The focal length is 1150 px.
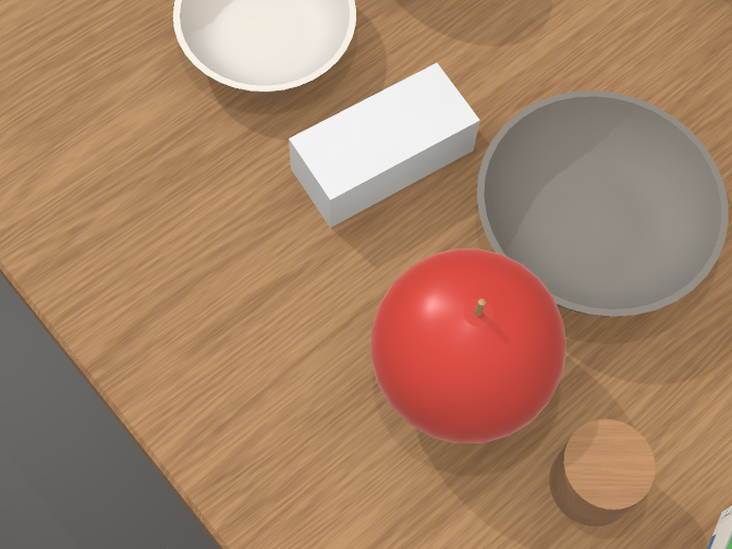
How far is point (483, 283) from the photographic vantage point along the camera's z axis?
0.415 metres

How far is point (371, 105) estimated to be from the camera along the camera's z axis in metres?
0.491

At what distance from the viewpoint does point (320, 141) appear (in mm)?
483

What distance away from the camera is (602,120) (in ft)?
1.652

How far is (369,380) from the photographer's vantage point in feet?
1.541

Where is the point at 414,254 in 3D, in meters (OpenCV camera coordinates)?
(0.021, -0.009, 0.493)

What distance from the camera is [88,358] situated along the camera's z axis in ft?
1.542

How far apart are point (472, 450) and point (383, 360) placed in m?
0.065

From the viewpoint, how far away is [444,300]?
16.22 inches

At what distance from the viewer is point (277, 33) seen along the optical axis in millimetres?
531

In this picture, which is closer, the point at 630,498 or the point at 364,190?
the point at 630,498

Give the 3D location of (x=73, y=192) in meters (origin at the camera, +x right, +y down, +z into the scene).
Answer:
(-0.127, -0.036, 0.500)

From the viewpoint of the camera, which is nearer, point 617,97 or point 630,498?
point 630,498

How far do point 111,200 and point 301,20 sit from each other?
123 millimetres

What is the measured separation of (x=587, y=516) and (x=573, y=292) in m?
0.095

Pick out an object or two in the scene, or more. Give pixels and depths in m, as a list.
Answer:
- bowl [264,39]: 0.529 m
- cylinder [601,472]: 0.425 m
- block [382,144]: 0.484 m

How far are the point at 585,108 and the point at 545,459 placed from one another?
6.07 inches

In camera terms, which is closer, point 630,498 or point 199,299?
point 630,498
